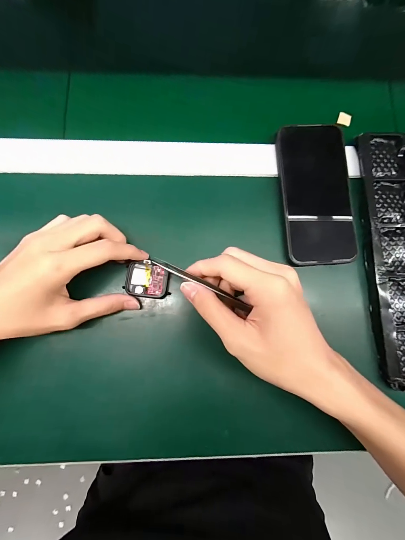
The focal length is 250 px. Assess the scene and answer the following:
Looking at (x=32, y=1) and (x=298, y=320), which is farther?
(x=32, y=1)

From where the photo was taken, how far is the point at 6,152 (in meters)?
0.283

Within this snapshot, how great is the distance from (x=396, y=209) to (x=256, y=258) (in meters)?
0.206

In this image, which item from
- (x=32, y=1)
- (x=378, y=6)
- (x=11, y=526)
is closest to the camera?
(x=378, y=6)

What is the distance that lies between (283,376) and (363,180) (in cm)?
24.2

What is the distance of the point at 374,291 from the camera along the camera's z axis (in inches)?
10.88

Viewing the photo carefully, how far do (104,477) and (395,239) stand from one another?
0.526m

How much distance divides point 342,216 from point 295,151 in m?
0.089

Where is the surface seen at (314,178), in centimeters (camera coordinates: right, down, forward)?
(12.2, -10.0, 27.7)

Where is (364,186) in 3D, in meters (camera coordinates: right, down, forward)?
(0.185, -0.096, 0.291)

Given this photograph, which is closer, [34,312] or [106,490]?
[34,312]

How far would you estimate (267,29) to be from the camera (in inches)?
28.82

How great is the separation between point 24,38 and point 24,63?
0.225ft

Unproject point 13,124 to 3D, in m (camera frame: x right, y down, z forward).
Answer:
(-0.659, -0.508, 0.886)

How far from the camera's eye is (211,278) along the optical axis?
24.1 cm

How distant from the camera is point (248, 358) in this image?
0.666 ft

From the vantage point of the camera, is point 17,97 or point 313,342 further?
point 17,97

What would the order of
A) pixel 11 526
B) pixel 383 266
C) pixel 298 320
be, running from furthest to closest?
pixel 11 526 → pixel 383 266 → pixel 298 320

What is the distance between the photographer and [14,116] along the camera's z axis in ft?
2.877

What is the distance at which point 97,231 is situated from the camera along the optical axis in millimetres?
240

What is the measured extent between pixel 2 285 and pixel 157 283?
0.130 m

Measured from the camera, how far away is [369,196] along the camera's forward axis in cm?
28.6

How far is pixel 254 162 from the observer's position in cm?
30.6
